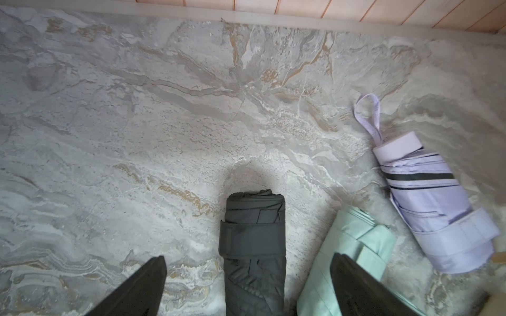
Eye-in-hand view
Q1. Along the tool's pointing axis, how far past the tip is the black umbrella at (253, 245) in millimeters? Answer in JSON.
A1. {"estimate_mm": 60}

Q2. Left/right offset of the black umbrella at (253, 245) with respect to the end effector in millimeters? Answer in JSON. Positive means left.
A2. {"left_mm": -5}

